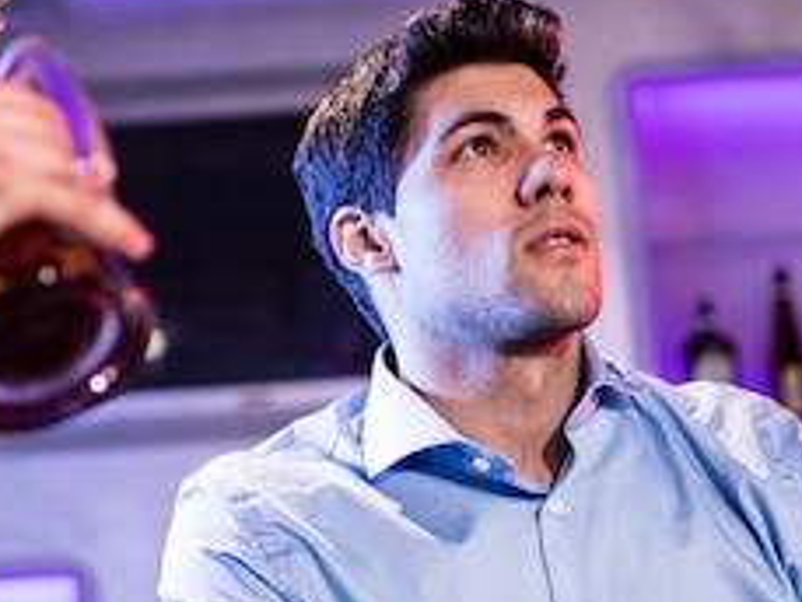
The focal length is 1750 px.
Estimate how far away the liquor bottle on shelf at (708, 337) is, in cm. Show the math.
Edge pixels: (707, 296), (707, 382)
Physical size ≈ 17.5 cm
Apparent size = 382 - 296 = 86 px
Distance = focal length × physical size / apparent size = 1750 × 17.5 / 86 = 356.1 cm
